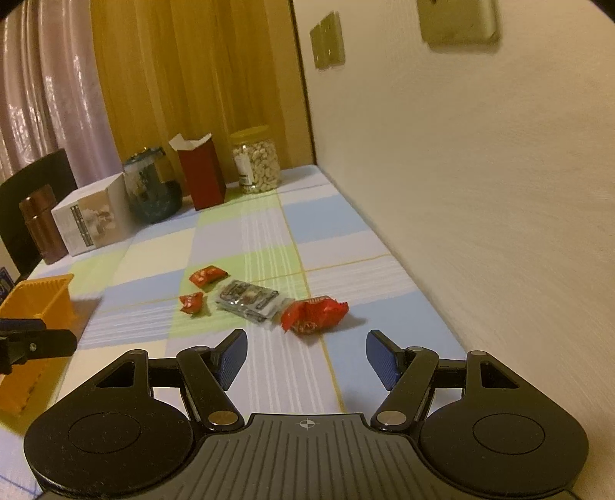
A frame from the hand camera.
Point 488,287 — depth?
Point 488,287 sits about 18.9 centimetres away.
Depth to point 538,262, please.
13.2 centimetres.
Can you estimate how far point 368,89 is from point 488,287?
~27.0 centimetres
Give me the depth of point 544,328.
I'd estimate 13.2 centimetres.
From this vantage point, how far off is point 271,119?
Maybe 64.6 centimetres.
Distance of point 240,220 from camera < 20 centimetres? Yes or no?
no
